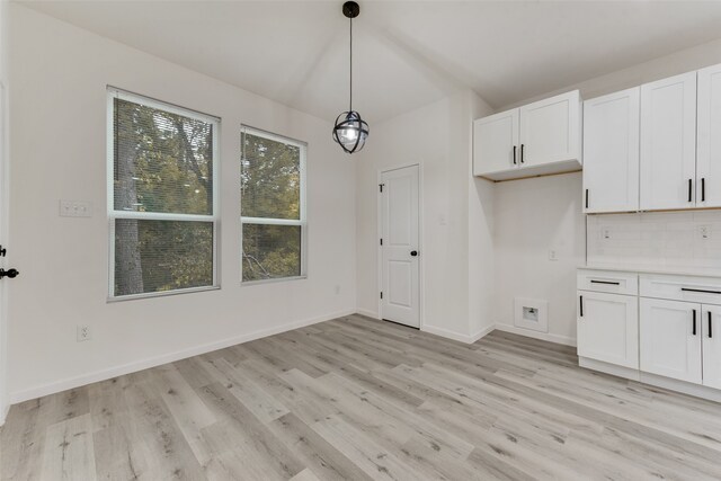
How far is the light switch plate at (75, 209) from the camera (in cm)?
239.6
